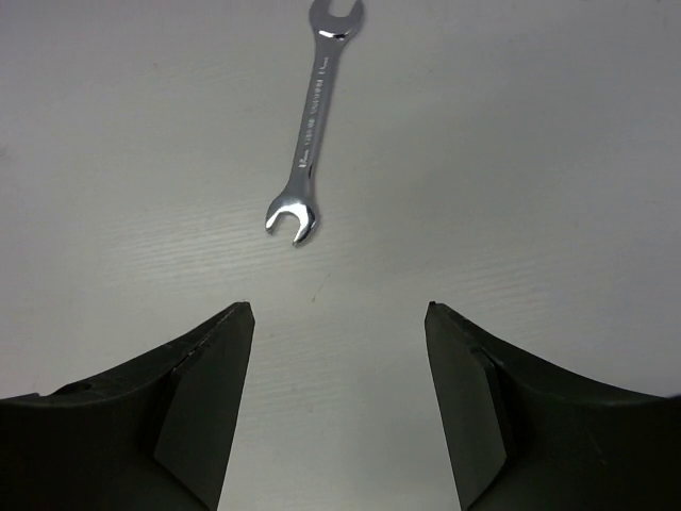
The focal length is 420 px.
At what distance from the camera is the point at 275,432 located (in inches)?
10.15

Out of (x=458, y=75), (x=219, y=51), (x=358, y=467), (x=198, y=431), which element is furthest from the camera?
(x=219, y=51)

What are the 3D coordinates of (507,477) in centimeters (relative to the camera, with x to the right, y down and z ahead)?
(3.1, 4.0, 7.5)

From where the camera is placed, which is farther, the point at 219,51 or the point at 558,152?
the point at 219,51

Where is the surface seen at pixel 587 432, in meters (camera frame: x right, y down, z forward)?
(0.030, 0.022, 0.050)

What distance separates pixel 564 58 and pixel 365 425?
0.27 meters

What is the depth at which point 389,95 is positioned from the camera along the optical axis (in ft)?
0.92

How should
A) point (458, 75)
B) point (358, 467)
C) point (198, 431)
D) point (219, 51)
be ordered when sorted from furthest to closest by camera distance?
point (219, 51) > point (458, 75) > point (358, 467) > point (198, 431)

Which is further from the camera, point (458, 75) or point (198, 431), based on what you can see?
point (458, 75)

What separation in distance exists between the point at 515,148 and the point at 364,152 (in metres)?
0.10

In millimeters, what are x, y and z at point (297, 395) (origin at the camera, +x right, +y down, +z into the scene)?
(-24, 88, 259)

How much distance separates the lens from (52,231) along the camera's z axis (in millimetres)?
300

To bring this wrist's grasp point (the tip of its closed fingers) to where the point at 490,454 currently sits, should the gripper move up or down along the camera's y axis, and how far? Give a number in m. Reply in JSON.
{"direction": "down", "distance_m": 0.019}

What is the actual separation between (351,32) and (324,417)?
0.845 ft

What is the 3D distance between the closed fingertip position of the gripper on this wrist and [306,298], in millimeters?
121

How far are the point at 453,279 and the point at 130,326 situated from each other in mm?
215

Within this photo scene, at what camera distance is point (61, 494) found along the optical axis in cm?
5.5

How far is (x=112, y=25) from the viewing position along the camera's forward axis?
1.052ft

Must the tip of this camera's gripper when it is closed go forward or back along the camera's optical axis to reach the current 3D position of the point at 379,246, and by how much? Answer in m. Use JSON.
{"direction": "forward", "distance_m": 0.118}

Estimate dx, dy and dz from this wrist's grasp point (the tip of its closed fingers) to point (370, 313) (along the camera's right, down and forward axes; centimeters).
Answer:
(2.1, 1.6, 11.2)

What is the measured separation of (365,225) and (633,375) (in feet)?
0.58

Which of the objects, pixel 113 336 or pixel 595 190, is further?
pixel 113 336

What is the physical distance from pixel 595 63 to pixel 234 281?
27.2 cm

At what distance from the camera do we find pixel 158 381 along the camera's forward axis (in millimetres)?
78

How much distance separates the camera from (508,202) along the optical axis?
0.26 m

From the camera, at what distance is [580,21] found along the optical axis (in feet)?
0.89

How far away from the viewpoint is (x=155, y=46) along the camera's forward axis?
31.2 centimetres
